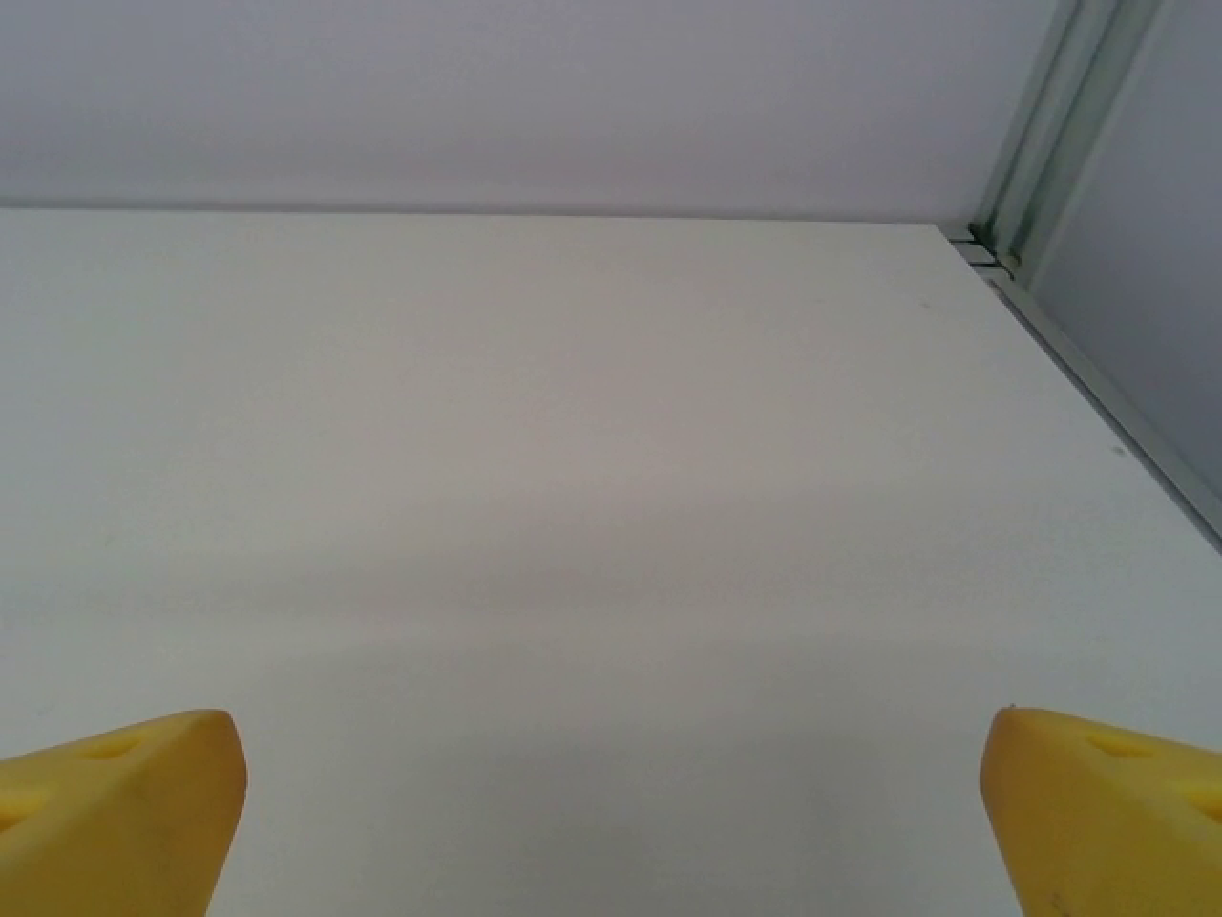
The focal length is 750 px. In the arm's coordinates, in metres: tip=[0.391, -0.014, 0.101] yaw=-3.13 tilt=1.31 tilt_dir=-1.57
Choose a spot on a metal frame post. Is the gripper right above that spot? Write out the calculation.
Metal frame post: at (1051, 134)
Spot straight below the gripper: below the picture
Error right in the picture ≈ 0.234 m
Error up in the picture ≈ 0.362 m
Picture right, in the arm's axes = (cos(yaw), sin(yaw)) = (cos(-3.13), sin(-3.13)) = (-1.000, -0.012)
Picture up, in the arm's axes = (-sin(yaw), cos(yaw)) = (0.012, -1.000)
Move = error right · picture right + error up · picture up = 0.234 · (-1.000, -0.012) + 0.362 · (0.012, -1.000) = (-0.230, -0.365) m
New position = tip + move = (0.391, -0.014) + (-0.230, -0.365) = (0.161, -0.379) m
Distance to move = √((-0.230)² + (-0.365)²) = 0.431 m
Lined up (within 0.02 m)? 0.431 ≥ 0.02, so no
